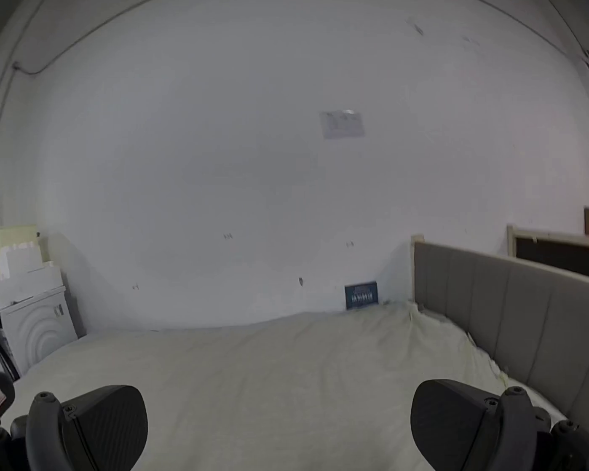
please estimate depth for point <205, 275>
Roughly is fine.
=> 48 inches
Could you work out the distance between point <86, 175> and point <430, 208>? Roughly is fine.
=> 85 inches
How far is point <210, 156> away from point <416, 81>? Roughly is fine.
=> 51 inches
How far into the scene is point <166, 100>, counting from the camera? Roughly is fine.
=> 46 inches
Point <149, 120> — depth? Roughly is fine.
=> 46 inches
Does the gap between the lens and point <210, 156> exceed 67 inches?
=> Nope
